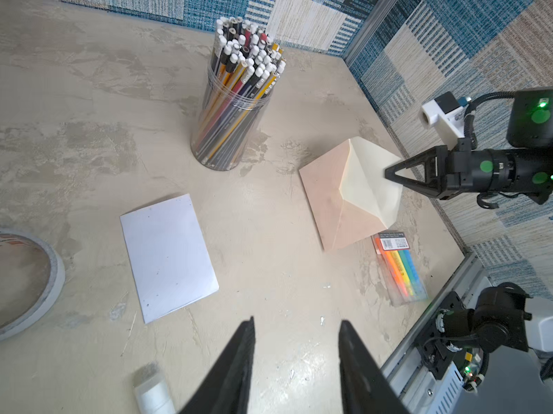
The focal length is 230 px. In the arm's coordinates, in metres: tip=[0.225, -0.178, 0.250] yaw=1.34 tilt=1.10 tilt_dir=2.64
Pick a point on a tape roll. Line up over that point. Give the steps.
Tape roll: pixel (35, 313)
Where the gripper would land: (198, 352)
Gap right in the image ≈ -0.149 m
Gap up in the image ≈ 0.027 m
Image right, in the arm's axes = (cos(yaw), sin(yaw)) = (cos(1.34), sin(1.34)) = (0.229, 0.973)
Image up, in the arm's axes = (-sin(yaw), cos(yaw)) = (-0.973, 0.229)
Move = gap right · image right + gap up · image up = -0.149 · (0.229, 0.973) + 0.027 · (-0.973, 0.229) = (-0.060, -0.139) m
New position = tip + move = (0.225, -0.178) + (-0.060, -0.139) = (0.165, -0.317) m
Distance to move = √((-0.060)² + (-0.139)²) = 0.151 m
Already lined up (within 0.02 m)? 0.151 ≥ 0.02, so no
